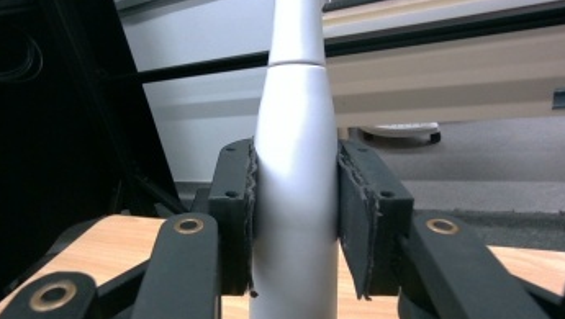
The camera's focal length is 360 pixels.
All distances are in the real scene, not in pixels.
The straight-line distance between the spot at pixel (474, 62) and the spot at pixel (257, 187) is 1253 mm.
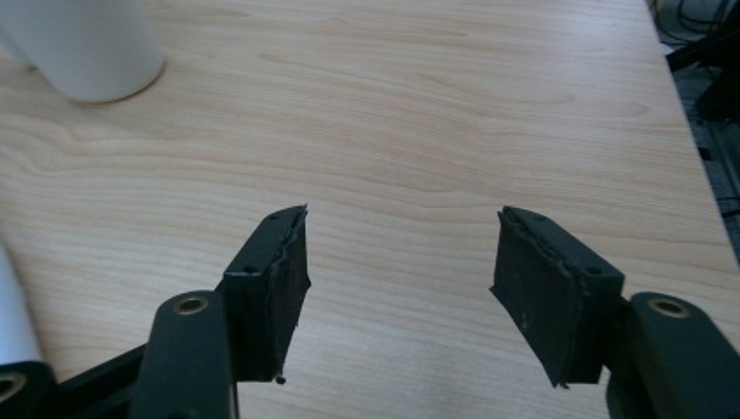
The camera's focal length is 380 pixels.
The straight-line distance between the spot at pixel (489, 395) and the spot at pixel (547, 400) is 21 mm.
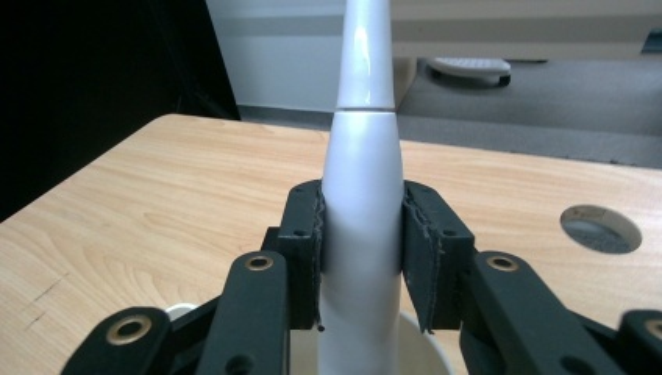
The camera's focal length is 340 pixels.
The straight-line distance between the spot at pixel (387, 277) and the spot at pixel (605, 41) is 1293 mm.
